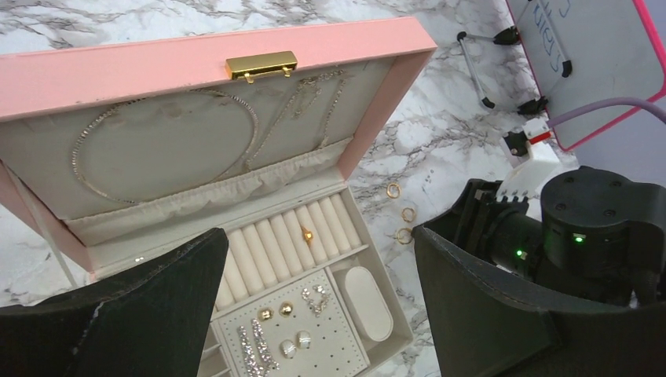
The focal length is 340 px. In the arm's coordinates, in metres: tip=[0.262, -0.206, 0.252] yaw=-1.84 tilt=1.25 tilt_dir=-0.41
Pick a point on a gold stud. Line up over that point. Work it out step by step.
Gold stud: at (287, 306)
Where the gripper would land: (249, 275)
Error right in the picture: about 0.033 m
Error up in the picture: about -0.027 m
Picture right, in the arm's axes = (cos(yaw), sin(yaw)) = (cos(-1.84), sin(-1.84)) = (-0.266, -0.964)
Picture up, in the arm's axes = (-sin(yaw), cos(yaw)) = (0.964, -0.266)
Move = error right * picture right + error up * picture up = 0.033 * (-0.266, -0.964) + (-0.027) * (0.964, -0.266) = (-0.035, -0.025) m
Goal = tip + move = (0.262, -0.206) + (-0.035, -0.025) = (0.227, -0.231) m
Distance to move = sqrt((-0.035)^2 + (-0.025)^2) = 0.043 m
Lined up before moving (within 0.02 m)? 0.043 >= 0.02, so no
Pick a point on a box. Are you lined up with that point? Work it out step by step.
Box: at (174, 137)
Where the gripper would land: (249, 275)
Error right in the picture: about -0.067 m
Error up in the picture: about 0.060 m
Picture right, in the arm's axes = (cos(yaw), sin(yaw)) = (cos(-1.84), sin(-1.84)) = (-0.266, -0.964)
Picture up, in the arm's axes = (-sin(yaw), cos(yaw)) = (0.964, -0.266)
Move = error right * picture right + error up * picture up = -0.067 * (-0.266, -0.964) + 0.060 * (0.964, -0.266) = (0.076, 0.049) m
Goal = tip + move = (0.262, -0.206) + (0.076, 0.049) = (0.338, -0.157) m
Distance to move = sqrt(0.076^2 + 0.049^2) = 0.090 m
Lined up (within 0.02 m)? 0.090 >= 0.02, so no
